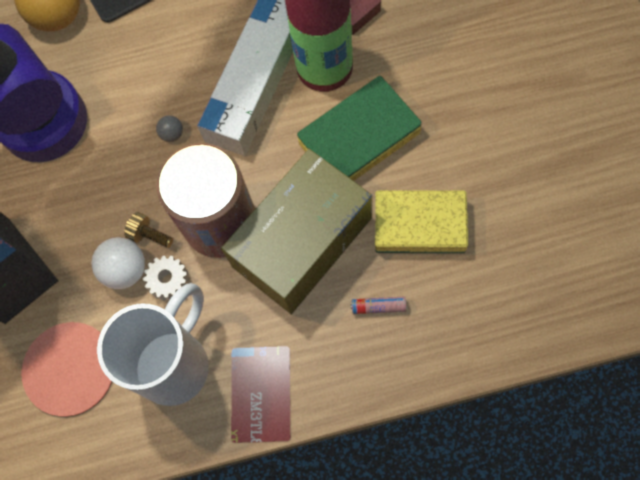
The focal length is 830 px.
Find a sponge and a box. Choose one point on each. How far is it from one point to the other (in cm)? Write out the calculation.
Sponge: at (421, 222), depth ≈ 77.3 cm
Box: at (299, 230), depth ≈ 73.5 cm
Difference across the image ≈ 11.3 cm
Depth difference = 77.3 - 73.5 = 3.8 cm
Total distance = sqrt(difference across the image^2 + depth difference^2) = sqrt(11.3^2 + 3.8^2) = 11.9 cm
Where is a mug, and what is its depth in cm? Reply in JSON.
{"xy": [154, 348], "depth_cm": 77.2}
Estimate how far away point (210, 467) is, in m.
0.741
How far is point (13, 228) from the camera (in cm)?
79.6
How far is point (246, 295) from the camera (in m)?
0.787
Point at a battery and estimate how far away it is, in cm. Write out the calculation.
Location: (378, 305)
Edge pixels: (351, 306), (405, 304)
Size in the image = sqrt((405 - 351)^2 + (306 - 304)^2) = 54 px
Real size ≈ 5.0 cm
Distance from the camera = focal length * real size / size in the image = 830 * 5.0 / 54 = 76.9 cm
